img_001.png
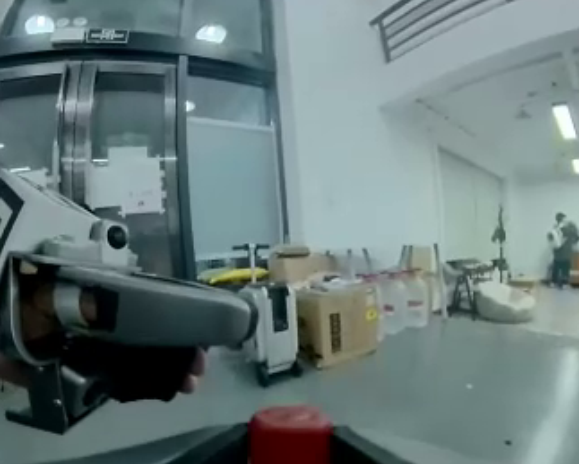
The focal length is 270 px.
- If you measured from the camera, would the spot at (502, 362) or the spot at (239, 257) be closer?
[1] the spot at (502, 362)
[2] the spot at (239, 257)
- 1
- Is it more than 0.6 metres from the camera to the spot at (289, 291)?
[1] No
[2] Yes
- 2
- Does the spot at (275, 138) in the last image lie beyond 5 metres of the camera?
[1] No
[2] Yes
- 1
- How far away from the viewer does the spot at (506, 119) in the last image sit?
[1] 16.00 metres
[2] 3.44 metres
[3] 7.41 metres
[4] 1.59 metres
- 2
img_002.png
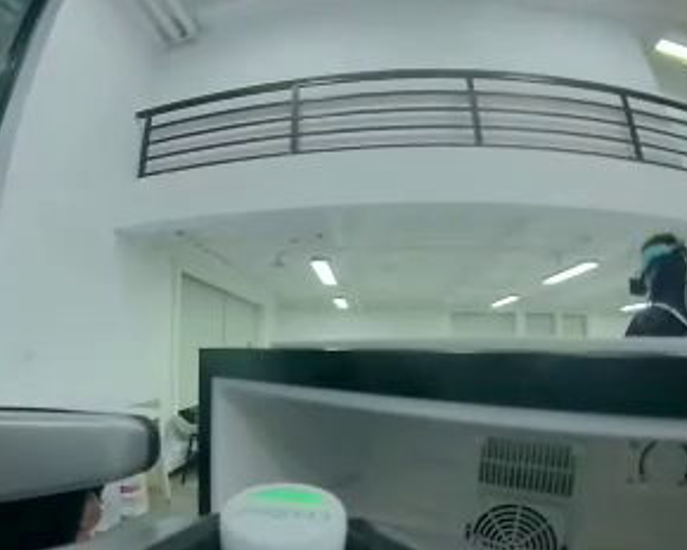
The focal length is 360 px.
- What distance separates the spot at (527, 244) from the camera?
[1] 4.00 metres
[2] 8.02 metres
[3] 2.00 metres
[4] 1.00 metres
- 1
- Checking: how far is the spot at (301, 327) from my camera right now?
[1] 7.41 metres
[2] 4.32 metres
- 1
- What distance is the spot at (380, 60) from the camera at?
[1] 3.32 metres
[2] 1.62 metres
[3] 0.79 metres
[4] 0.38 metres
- 1
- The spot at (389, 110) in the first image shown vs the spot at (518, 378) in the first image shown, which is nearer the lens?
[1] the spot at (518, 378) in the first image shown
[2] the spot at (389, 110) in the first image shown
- 1
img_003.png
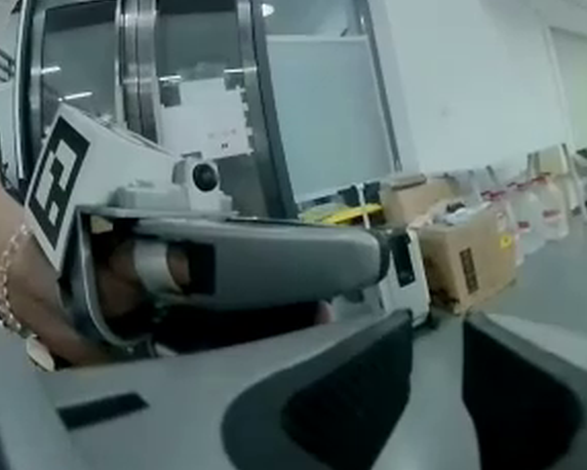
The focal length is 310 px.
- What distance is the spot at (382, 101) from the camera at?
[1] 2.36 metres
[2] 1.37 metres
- 1
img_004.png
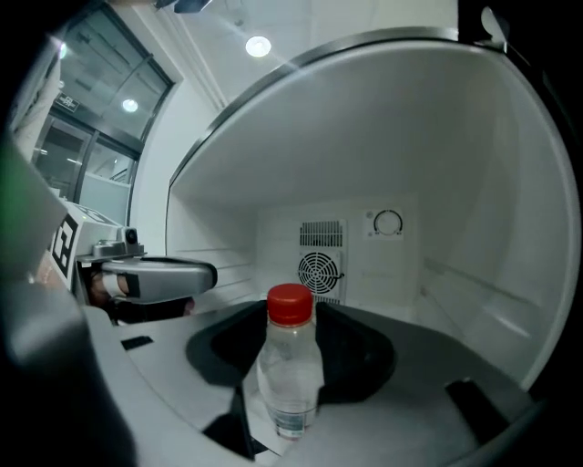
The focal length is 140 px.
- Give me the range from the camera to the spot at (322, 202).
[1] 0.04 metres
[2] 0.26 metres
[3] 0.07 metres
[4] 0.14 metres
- 2
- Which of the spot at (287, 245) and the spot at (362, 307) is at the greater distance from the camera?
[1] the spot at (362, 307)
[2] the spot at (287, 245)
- 2
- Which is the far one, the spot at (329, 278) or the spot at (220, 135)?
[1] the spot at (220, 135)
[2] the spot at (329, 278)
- 2
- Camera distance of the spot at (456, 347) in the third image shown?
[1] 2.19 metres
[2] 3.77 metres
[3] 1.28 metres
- 3
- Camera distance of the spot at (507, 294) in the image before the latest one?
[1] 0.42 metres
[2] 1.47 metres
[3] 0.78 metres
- 2
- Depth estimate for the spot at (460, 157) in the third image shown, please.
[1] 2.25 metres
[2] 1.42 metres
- 1
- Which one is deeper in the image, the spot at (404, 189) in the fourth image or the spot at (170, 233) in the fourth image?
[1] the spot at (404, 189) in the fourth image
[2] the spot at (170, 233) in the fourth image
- 2
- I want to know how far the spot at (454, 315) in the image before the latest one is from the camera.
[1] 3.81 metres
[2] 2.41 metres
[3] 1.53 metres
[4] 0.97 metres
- 3
